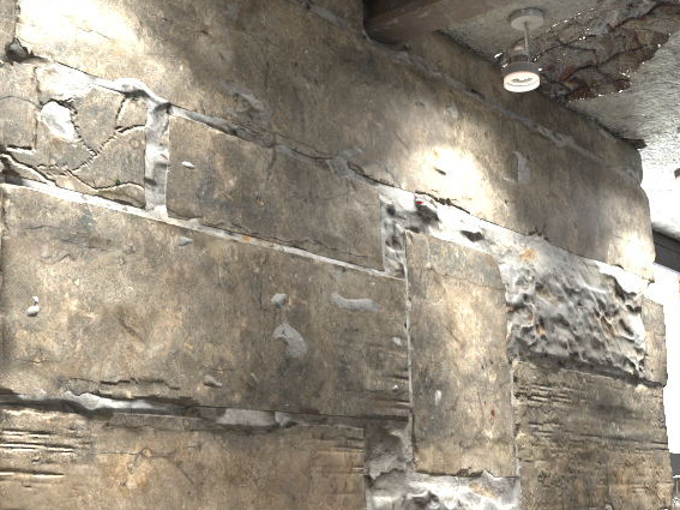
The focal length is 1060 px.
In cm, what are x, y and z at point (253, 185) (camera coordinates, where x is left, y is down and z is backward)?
(14, -11, -176)

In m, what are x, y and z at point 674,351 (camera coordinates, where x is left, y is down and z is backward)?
(-1.28, 0.37, -4.00)

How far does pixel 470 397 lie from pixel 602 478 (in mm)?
578

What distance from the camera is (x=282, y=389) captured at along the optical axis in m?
1.71

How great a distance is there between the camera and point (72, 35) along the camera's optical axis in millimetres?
1524

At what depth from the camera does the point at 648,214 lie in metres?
3.03

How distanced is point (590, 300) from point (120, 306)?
56.3 inches

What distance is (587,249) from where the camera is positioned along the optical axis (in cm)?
268

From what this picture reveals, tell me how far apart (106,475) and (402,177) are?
0.90 m

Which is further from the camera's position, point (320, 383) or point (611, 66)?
point (611, 66)

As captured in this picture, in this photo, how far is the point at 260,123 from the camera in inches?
70.7

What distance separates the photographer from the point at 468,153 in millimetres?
2302

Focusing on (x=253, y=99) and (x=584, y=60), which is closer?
(x=253, y=99)

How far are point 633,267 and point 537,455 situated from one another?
0.80 meters

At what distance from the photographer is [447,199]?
2213 mm

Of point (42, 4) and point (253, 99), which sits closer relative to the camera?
point (42, 4)

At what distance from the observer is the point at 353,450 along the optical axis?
6.00 feet

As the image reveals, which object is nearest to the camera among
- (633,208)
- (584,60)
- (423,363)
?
(423,363)

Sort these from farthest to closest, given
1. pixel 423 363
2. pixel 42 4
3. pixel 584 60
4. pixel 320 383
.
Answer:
pixel 584 60, pixel 423 363, pixel 320 383, pixel 42 4

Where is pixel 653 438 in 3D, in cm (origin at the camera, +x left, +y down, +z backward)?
(-83, 49, -278)

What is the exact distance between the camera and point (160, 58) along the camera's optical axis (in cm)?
164

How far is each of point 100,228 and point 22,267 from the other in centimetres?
14

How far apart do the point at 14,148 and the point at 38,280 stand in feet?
0.57
